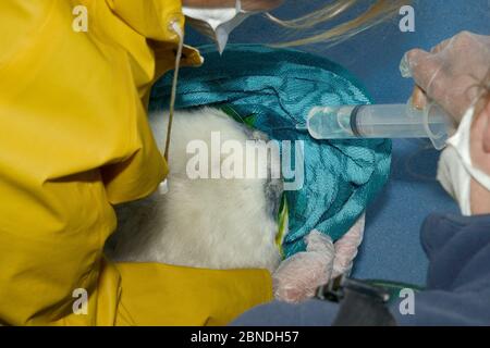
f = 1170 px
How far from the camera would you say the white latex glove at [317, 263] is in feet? The white latex glove at [317, 263] sits about 4.6 feet away.
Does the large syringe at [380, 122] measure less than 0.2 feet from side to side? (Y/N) Y
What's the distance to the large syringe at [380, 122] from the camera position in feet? Somewhere near 4.5 feet.
